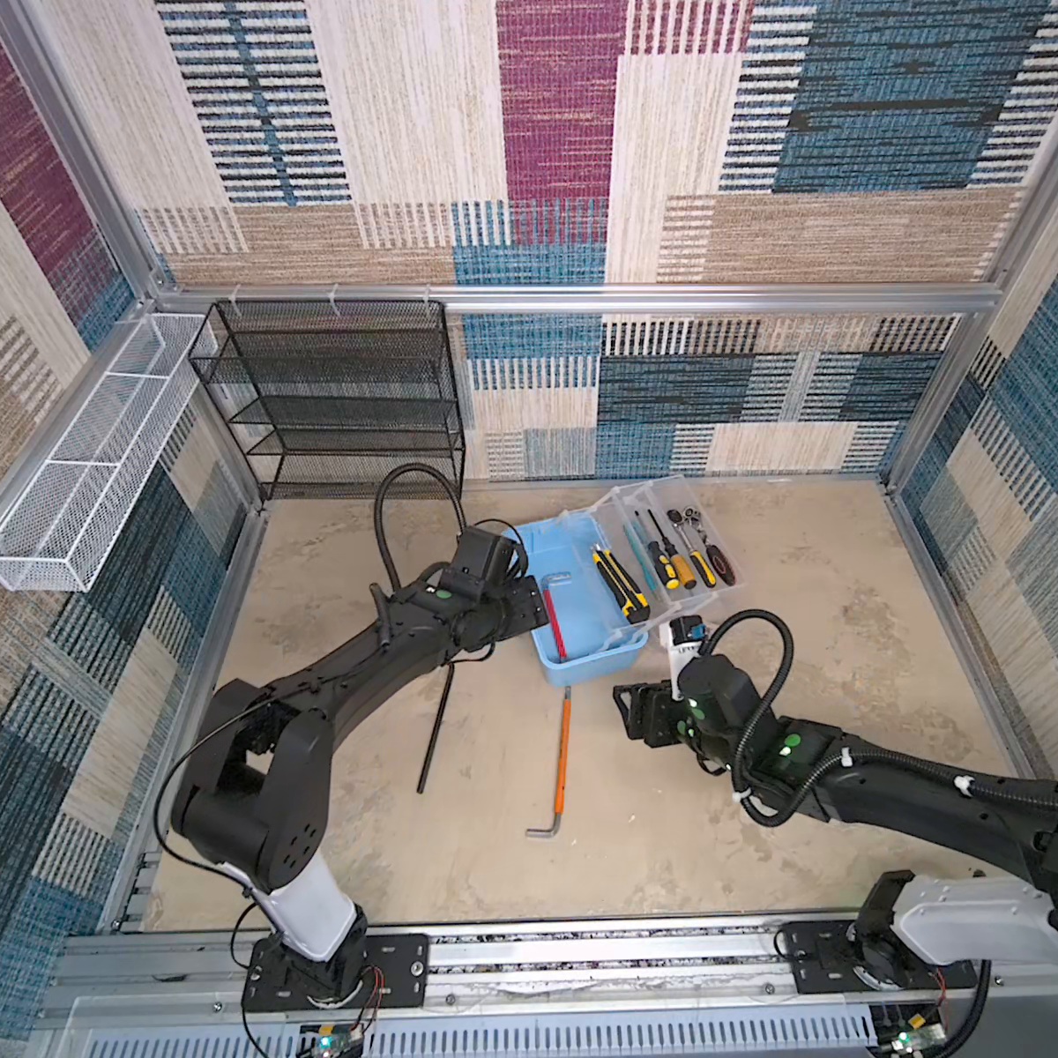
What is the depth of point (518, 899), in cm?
79.7
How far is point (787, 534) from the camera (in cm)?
116.7
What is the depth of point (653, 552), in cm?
98.7
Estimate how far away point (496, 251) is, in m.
0.929
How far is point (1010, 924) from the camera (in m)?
0.523
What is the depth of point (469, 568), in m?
0.714
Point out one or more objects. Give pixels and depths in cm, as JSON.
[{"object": "black mesh shelf rack", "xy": [324, 398], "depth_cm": 112.0}, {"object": "white wire mesh basket", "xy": [65, 520], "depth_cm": 72.8}]
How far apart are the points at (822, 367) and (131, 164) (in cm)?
101.9
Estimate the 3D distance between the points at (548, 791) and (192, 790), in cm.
49.3
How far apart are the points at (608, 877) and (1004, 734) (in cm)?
62.0
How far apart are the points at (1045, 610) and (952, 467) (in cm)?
29.6
